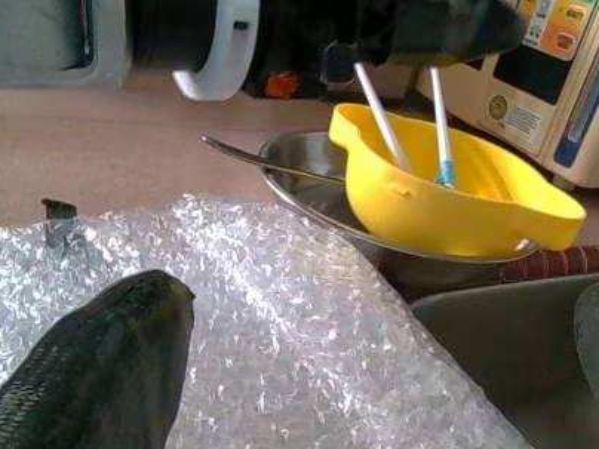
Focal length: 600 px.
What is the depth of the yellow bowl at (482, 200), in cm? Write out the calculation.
Physical size ≈ 11.7 cm
Endpoints: (347, 167), (580, 225)
Size in pixels = √((580 - 347)² + (225 - 167)²) = 240 px
Depth = focal length × physical size / size in pixels = 600 × 11.7 / 240 = 29.2 cm
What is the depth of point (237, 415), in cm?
17.8
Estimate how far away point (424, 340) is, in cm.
22.3
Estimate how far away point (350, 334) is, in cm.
21.8
